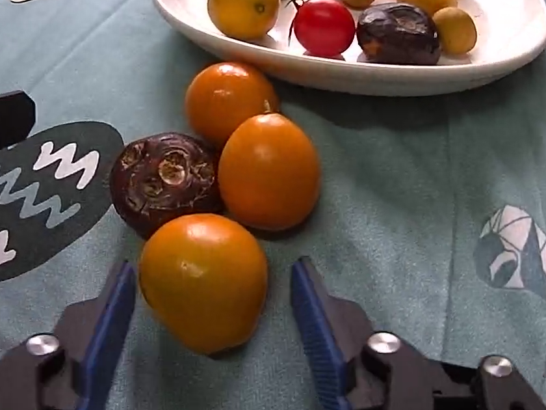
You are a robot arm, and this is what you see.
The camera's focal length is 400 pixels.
Q1. Would the part of the white plate at (507,7) be in the half of this photo touching the neighbouring image if the neighbour went on the right?
A1. yes

Q2. Making a two-panel strip of the orange fruit at (200,269) and the dark fruit at (395,34) arranged as they are in the photo, which panel goes on the left, the orange fruit at (200,269) or the dark fruit at (395,34)?
A2. the orange fruit

Q3. If the dark fruit at (395,34) slid steadily rightward across the picture while the orange fruit at (200,269) stayed put, would their side-to-side gap shrink at first?
A3. no

Q4. Using screen coordinates where y increases downward, is the dy needed to move a cursor from the orange fruit at (200,269) to the dark fruit at (395,34) positive or negative?
A4. negative

